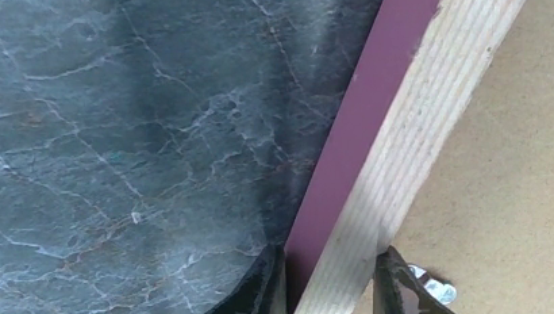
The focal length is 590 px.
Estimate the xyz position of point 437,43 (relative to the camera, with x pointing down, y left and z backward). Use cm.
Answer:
(-2.0, -2.8, -10.1)

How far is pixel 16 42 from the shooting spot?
10.9 centimetres

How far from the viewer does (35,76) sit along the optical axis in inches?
4.48

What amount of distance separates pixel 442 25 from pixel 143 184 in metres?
0.074

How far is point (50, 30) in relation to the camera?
0.356 ft

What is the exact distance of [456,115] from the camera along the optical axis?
0.367ft

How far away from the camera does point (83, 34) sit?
0.360ft

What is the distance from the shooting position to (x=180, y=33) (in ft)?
0.367

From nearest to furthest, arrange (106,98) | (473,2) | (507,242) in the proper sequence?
(473,2), (106,98), (507,242)

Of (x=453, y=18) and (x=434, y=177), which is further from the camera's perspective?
(x=434, y=177)

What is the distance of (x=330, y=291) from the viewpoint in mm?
138

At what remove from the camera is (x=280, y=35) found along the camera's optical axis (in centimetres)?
11.5

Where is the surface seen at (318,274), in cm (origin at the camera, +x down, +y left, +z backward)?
(2.7, -1.0, -13.3)

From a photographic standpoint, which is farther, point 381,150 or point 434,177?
point 434,177

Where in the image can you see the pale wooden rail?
(461,35)

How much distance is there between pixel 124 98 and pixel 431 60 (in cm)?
6.0

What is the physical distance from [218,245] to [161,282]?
19 mm

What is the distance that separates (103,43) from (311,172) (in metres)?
0.054
